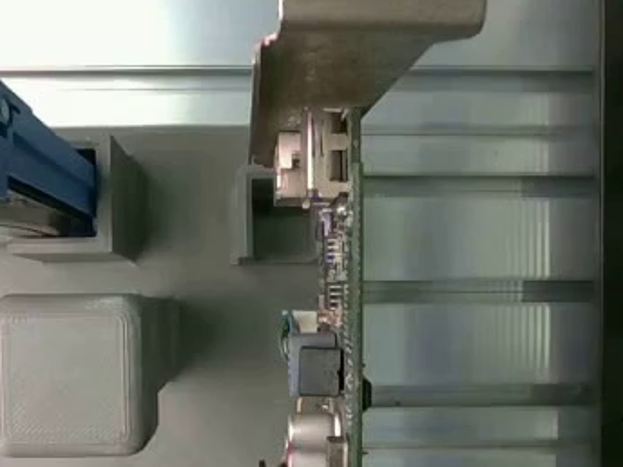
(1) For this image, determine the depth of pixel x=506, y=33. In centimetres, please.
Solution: About 28 centimetres from the camera.
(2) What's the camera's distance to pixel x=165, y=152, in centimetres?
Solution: About 27 centimetres from the camera.
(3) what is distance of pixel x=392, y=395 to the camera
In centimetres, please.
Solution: It's 27 centimetres away.
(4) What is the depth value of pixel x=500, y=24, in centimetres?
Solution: Its depth is about 28 centimetres.
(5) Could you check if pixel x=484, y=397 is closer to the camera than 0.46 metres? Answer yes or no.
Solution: yes
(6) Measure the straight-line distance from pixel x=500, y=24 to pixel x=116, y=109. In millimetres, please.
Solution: I get 147 millimetres.
